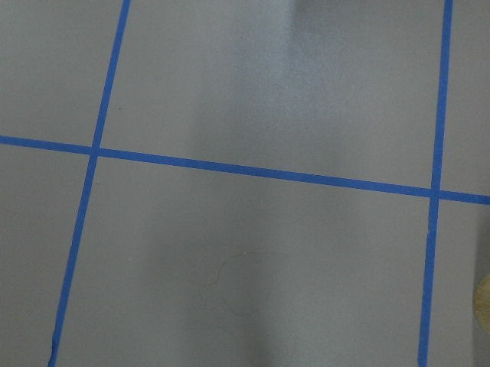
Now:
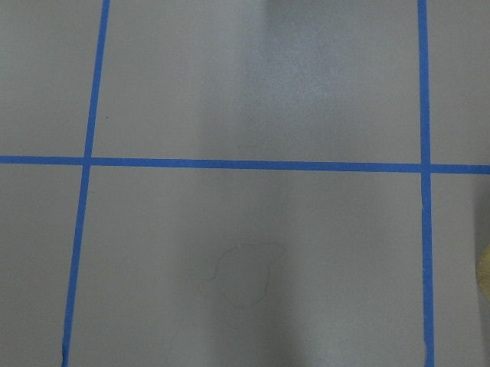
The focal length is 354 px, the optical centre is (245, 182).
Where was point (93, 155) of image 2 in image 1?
[101, 146]
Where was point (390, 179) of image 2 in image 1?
[399, 201]
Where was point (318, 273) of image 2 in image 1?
[321, 287]
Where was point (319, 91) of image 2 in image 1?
[338, 106]
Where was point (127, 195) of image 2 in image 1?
[134, 190]
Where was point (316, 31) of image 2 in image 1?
[340, 46]
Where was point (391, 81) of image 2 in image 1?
[409, 104]
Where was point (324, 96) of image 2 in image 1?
[342, 112]
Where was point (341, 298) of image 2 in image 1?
[341, 314]
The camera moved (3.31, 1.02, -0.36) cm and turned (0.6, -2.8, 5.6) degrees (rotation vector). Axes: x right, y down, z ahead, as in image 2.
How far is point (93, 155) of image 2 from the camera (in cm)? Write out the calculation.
In image 1: (101, 146)
Lens distortion: small
Without the rotation = (101, 146) rotated by (-0.6, 2.8, -5.6) degrees = (118, 163)
Parallax in x = 118 - 93 = 25 px
Pixels from centre = 118 - 245 = -127 px
Depth = (focal length · move right - pixels from centre · move ahead) / parallax = (354 · 3.31 - (-127) · (-0.36)) / 25 = (1171.74 - 45.72) / 25 = 1126.02 / 25 = 45.0 cm
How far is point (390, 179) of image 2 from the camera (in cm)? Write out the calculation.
In image 1: (399, 201)
Lens distortion: small
Without the rotation = (399, 201) rotated by (-0.6, 2.8, -5.6) degrees = (421, 189)
Parallax in x = 421 - 390 = 31 px
Pixels from centre = 421 - 245 = 176 px
Depth = (focal length · move right - pixels from centre · move ahead) / parallax = (354 · 3.31 - 176 · (-0.36)) / 31 = (1171.74 - (-63.36)) / 31 = 1235.1 / 31 = 39.8 cm
